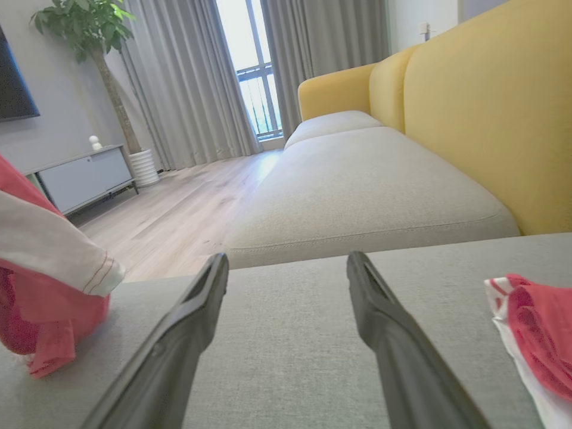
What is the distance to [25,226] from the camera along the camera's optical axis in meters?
0.171

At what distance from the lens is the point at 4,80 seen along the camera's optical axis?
2.115 meters

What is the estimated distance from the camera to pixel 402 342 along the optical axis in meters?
0.070

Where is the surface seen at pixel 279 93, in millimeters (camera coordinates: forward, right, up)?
(3454, -71, 1365)

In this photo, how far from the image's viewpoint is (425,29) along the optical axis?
1888 millimetres

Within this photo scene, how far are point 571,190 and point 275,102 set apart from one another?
11.415ft

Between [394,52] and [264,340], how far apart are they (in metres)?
3.295

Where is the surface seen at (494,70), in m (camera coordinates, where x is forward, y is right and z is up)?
(0.586, 0.407, 0.281)

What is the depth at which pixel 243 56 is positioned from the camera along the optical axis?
3.490m

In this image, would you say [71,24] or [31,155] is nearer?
[31,155]

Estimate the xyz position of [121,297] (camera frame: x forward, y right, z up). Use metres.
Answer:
(0.396, -0.229, -0.115)

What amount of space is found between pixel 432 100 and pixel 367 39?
2601mm

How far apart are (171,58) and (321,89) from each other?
1972 mm

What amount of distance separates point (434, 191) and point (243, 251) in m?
0.385

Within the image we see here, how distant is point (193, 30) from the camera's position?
333.0cm

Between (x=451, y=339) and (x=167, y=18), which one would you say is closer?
(x=451, y=339)

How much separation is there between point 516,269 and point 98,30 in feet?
11.622

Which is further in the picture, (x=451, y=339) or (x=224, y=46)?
(x=224, y=46)

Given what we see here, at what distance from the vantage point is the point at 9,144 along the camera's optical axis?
7.028 feet

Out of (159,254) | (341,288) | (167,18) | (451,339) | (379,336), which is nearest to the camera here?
(379,336)

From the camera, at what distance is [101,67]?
2.934 meters

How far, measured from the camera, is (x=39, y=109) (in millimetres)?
2420

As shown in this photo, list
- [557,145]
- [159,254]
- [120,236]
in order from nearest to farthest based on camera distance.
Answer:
1. [557,145]
2. [159,254]
3. [120,236]
